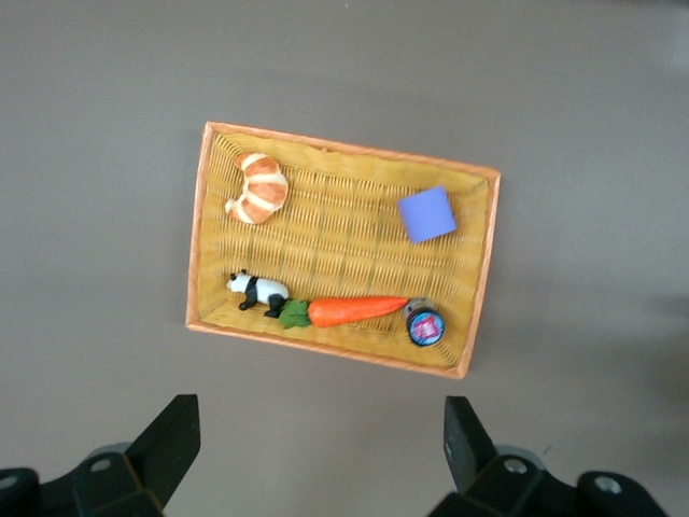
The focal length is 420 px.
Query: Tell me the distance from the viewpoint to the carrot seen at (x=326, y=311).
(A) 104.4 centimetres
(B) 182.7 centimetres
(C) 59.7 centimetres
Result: C
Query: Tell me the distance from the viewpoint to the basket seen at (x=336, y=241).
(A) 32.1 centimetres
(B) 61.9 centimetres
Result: B
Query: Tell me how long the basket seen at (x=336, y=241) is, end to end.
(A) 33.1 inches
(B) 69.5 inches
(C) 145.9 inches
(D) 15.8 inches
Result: D
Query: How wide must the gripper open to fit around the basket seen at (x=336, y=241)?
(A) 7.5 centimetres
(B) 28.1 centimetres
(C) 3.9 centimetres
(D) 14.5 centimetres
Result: B
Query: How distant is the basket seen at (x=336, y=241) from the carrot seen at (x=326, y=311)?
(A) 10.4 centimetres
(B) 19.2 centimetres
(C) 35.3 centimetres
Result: A
